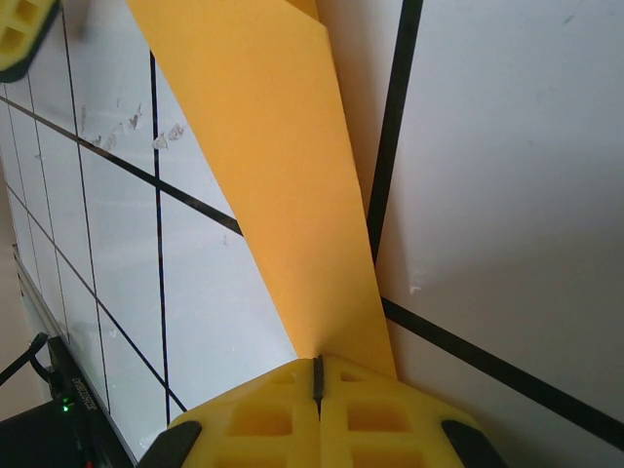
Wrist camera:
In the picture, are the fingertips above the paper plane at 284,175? Nope.
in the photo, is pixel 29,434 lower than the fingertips Yep.
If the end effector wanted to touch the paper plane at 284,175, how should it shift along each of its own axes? Left by 0.3 inches; up by 1.8 inches; forward by 0.6 inches.
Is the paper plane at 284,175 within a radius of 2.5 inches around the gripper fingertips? Yep.
